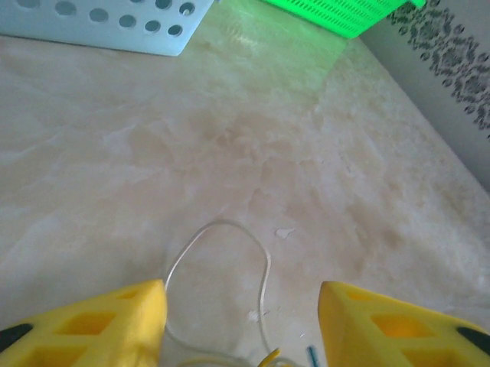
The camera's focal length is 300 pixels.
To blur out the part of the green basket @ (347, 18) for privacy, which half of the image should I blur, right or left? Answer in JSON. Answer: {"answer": "right"}
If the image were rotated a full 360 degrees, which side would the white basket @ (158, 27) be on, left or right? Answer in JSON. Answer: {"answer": "left"}
